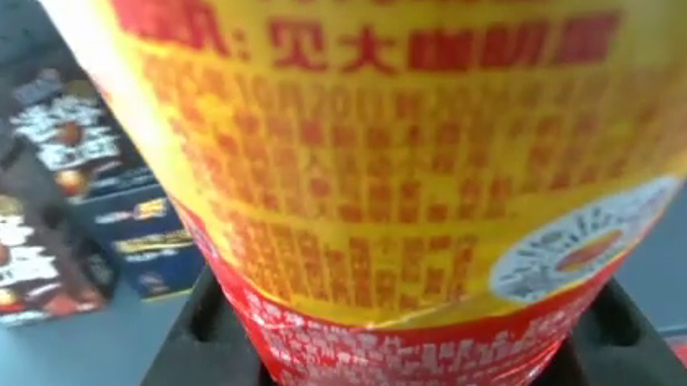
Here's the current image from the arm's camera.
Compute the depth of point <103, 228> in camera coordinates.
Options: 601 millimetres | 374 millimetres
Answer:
374 millimetres
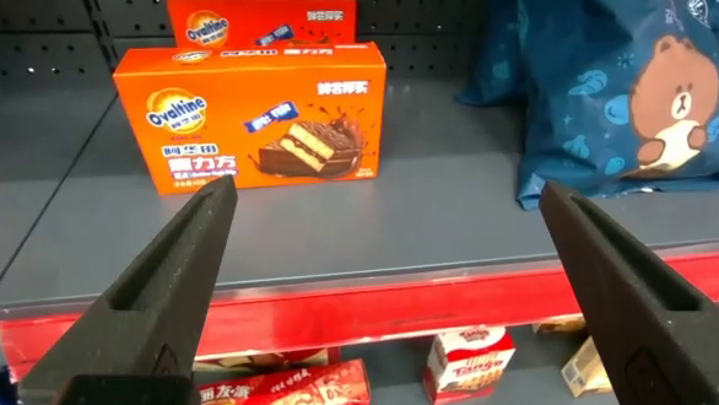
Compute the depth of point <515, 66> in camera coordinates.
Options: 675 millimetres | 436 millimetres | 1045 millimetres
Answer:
436 millimetres
